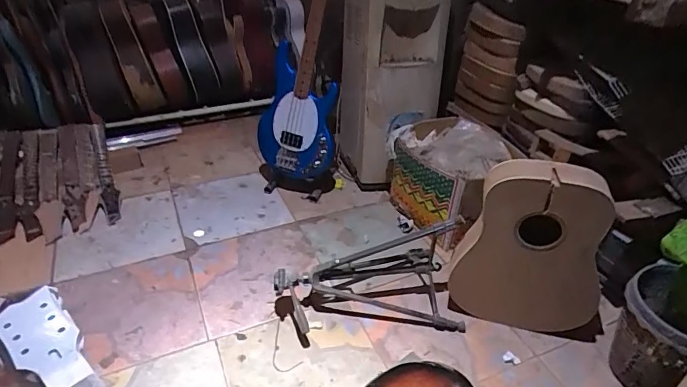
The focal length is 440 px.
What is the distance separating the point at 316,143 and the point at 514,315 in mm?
891

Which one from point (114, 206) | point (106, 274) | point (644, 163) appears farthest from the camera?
point (114, 206)

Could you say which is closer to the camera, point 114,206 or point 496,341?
point 496,341

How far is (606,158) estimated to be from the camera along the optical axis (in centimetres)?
128.9

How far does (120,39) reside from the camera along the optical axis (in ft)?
7.129

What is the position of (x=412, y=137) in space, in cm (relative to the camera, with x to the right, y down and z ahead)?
(25.4, -20.8, 163.7)

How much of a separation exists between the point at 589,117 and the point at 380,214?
77.2 centimetres

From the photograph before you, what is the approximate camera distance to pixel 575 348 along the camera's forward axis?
122.0 cm

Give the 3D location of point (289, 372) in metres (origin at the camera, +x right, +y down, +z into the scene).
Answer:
(-0.141, 0.470, 1.158)

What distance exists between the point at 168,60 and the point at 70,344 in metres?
1.815

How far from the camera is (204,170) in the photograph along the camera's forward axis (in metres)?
2.035

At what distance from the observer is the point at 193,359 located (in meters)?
1.179

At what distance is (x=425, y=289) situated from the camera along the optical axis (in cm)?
137.6

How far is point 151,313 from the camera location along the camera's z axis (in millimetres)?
1304

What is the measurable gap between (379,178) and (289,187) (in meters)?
0.363

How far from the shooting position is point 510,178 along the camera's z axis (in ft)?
3.384

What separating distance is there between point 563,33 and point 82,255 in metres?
1.750

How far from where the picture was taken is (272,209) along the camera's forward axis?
171.0cm

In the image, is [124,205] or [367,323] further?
[124,205]

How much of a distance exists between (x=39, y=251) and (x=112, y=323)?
446 millimetres

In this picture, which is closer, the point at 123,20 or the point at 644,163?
the point at 644,163

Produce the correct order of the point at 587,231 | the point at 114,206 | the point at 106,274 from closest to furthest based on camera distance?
the point at 587,231
the point at 106,274
the point at 114,206

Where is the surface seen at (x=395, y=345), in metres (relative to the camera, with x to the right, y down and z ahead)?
(0.143, 0.421, 1.221)
